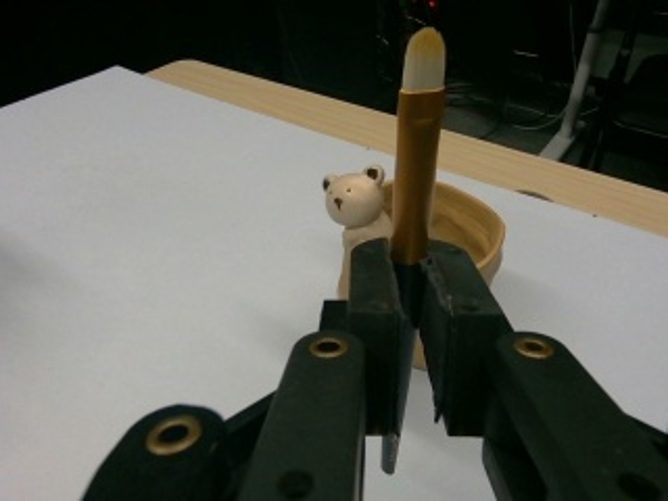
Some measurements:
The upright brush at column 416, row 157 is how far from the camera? 3.3 inches
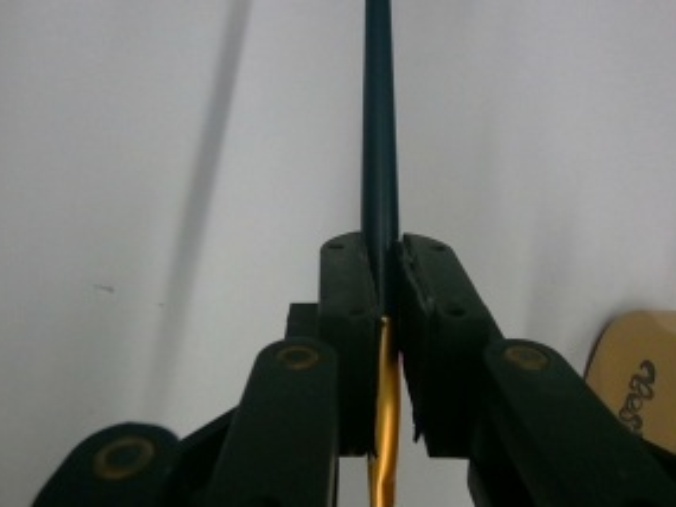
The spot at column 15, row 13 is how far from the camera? 6.6 inches
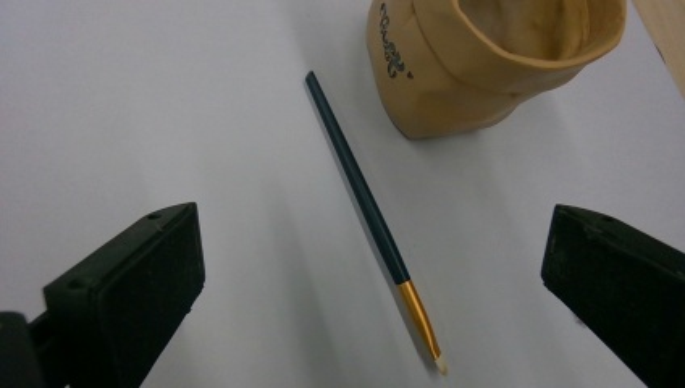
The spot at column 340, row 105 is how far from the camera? 6.8 inches
